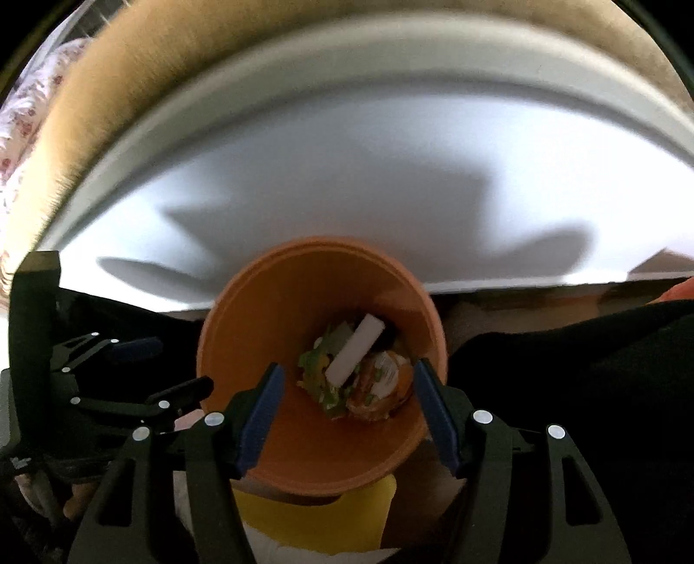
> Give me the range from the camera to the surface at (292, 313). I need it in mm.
Approximately 359 millimetres.
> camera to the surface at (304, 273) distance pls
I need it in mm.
294 millimetres or so.
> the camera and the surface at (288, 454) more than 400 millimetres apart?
no
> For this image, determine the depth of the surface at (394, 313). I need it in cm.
Maybe 35.3 centimetres.
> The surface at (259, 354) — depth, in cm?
33.5 centimetres, roughly.
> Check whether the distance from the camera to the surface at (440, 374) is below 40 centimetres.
yes
